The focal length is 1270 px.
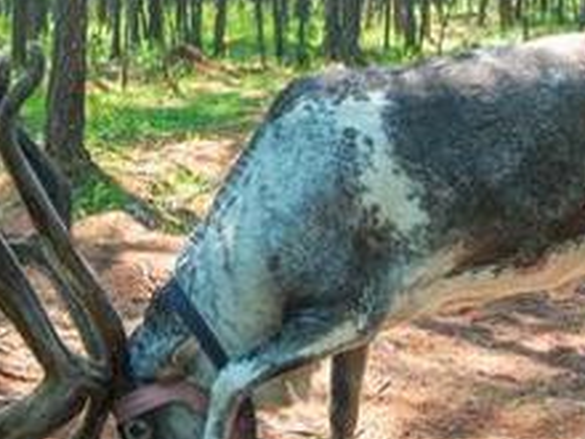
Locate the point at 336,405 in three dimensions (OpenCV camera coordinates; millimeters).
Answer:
(194, 829, 5686)

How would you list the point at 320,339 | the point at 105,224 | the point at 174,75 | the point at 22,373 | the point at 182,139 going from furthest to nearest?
1. the point at 174,75
2. the point at 182,139
3. the point at 105,224
4. the point at 22,373
5. the point at 320,339

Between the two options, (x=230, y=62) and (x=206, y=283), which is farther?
(x=230, y=62)

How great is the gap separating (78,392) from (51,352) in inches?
7.6

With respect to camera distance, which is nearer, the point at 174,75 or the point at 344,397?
the point at 344,397

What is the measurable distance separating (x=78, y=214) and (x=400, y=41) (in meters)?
24.6

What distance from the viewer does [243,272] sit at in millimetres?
5008

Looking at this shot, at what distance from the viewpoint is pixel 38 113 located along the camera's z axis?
2118 cm

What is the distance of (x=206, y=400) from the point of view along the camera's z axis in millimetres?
5023

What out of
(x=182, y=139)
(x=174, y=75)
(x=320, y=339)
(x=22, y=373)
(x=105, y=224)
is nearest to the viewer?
(x=320, y=339)

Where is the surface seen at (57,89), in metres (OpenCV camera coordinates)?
(-2.43, -1.34, 13.07)

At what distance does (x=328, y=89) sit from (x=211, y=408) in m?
1.39

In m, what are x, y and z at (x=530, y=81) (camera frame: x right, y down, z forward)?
(1.02, -0.59, 5.48)

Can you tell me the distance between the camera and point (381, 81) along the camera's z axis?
5.33 metres

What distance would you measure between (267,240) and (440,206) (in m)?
0.73

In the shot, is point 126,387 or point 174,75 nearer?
point 126,387

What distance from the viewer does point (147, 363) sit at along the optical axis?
5.10m

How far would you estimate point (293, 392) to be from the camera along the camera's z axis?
5361mm

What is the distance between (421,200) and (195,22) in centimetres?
2904

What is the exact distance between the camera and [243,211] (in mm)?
5068

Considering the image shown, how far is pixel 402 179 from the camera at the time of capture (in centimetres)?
509

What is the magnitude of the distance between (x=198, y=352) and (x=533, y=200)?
1536 mm

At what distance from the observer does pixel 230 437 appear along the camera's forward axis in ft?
16.6
